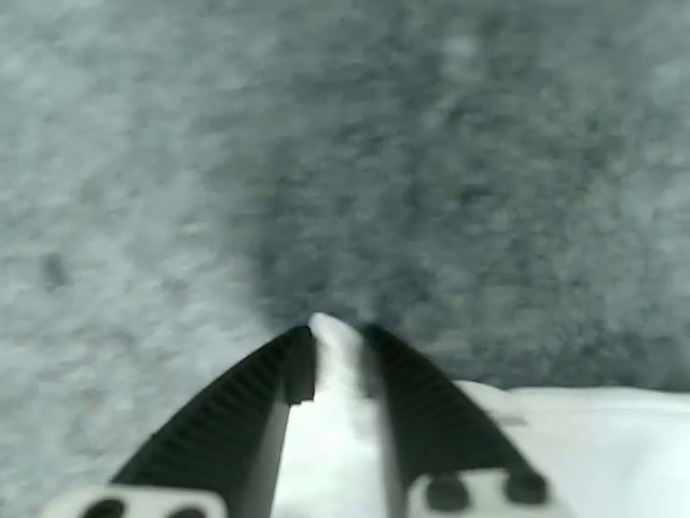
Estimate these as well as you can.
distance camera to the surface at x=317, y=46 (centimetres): 9.8
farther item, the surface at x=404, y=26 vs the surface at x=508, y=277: surface at x=508, y=277
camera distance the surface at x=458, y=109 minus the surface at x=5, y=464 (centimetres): -3.2
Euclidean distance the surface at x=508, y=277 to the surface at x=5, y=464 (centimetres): 14.5
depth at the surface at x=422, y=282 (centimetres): 11.7
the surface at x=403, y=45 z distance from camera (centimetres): 9.8
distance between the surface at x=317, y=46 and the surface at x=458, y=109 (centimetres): 3.2
